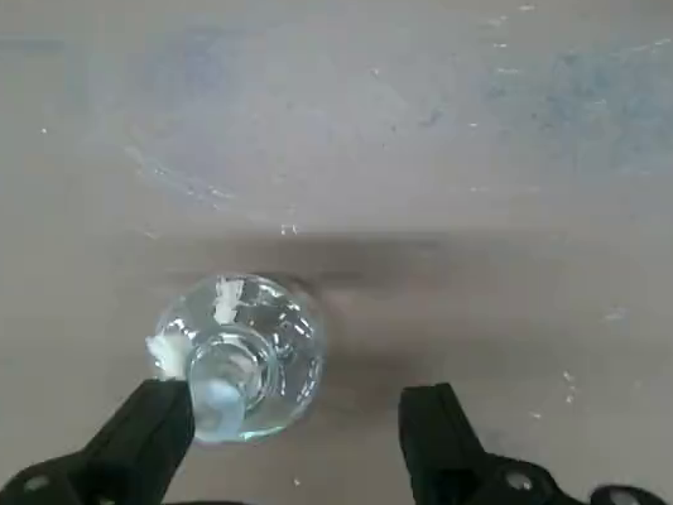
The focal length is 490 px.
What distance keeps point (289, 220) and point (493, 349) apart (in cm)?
13.0

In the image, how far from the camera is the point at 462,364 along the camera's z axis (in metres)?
0.267

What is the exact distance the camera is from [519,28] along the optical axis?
0.244 metres

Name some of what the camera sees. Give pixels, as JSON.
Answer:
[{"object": "alcohol lamp", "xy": [240, 355]}]

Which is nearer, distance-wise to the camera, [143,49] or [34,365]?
[143,49]

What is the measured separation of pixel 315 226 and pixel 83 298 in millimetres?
131

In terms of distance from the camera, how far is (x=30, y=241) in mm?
257

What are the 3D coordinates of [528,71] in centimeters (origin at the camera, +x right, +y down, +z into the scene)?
(9.8, -9.3, 24.7)

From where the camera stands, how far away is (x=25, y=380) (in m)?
0.267

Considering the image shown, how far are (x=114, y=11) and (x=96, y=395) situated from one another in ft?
0.669

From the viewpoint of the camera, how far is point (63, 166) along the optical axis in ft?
0.825

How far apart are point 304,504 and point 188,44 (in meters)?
0.257

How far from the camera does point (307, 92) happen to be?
248mm

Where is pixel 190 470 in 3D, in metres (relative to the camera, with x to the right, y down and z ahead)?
(-0.082, 0.122, 0.275)

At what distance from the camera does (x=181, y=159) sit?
0.252 meters

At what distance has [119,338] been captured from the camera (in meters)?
0.264

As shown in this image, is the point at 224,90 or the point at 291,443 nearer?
the point at 224,90
